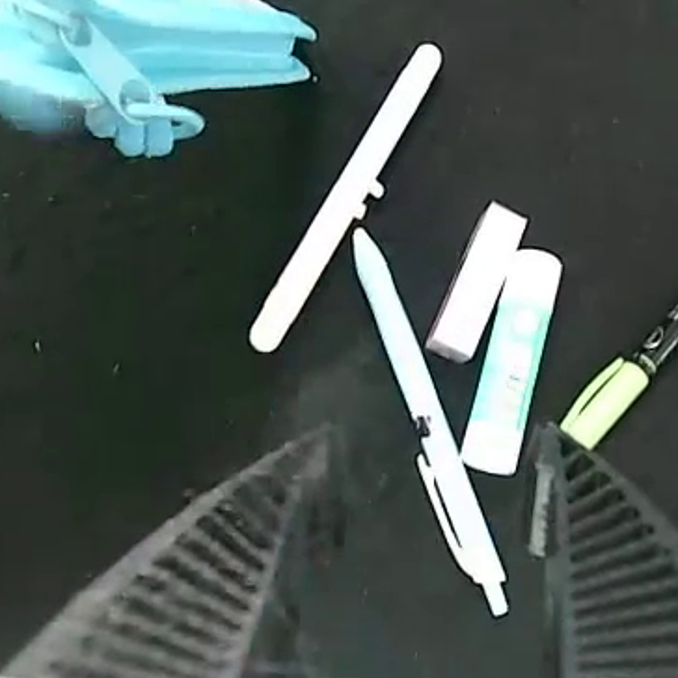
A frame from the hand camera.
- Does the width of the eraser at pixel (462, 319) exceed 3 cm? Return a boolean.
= False
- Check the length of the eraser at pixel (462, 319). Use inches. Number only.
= 2.3
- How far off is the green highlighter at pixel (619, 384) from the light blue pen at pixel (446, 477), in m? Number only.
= 0.069
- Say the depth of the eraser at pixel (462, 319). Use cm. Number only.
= 28.6
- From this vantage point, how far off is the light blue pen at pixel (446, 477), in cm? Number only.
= 28.2
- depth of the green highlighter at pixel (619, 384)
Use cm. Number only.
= 29.6
